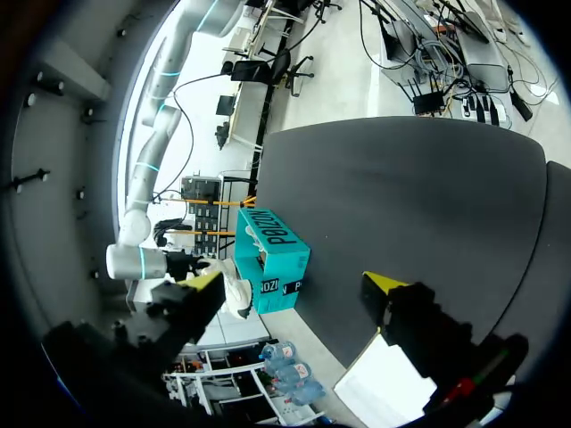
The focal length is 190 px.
From the camera, how far is pixel (227,176)?
a. 3.0 m
b. 2.1 m
-> a
Depth estimate for pixel (194,141), please.
a. 1.9 m
b. 2.7 m
-> b
Tell me the distance from the camera to pixel (223,151).
a. 6.0 m
b. 3.0 m
-> b
From the camera, how far is pixel (212,116)?
a. 9.2 m
b. 17.1 m
c. 2.7 m
d. 5.0 m
-> c
depth of pixel (253,117)
a. 1.7 m
b. 0.5 m
c. 3.1 m
d. 1.0 m
-> c
Compute the depth of pixel (158,218) in camera coordinates.
a. 2.8 m
b. 5.9 m
c. 1.3 m
d. 12.4 m
-> a
What is the depth value of pixel (212,155)?
a. 4.6 m
b. 2.9 m
c. 11.0 m
d. 7.1 m
-> b
